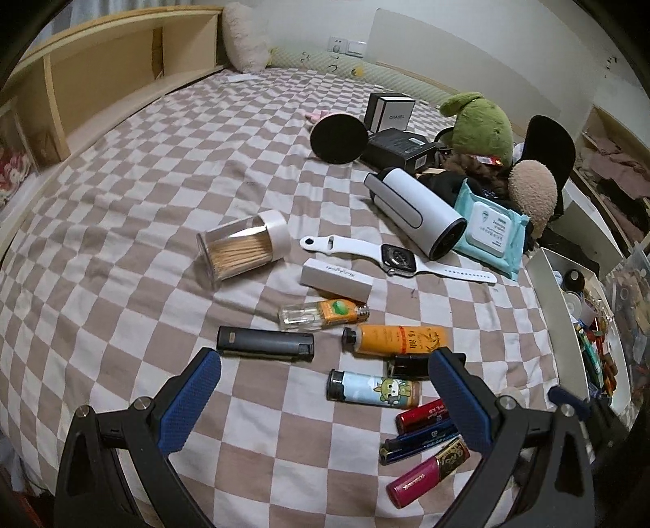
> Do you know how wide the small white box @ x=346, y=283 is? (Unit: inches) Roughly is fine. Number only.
1
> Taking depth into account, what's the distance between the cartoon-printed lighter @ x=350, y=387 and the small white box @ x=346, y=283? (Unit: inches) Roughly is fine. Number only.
4
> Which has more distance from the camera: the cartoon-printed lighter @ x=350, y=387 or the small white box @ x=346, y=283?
small white box
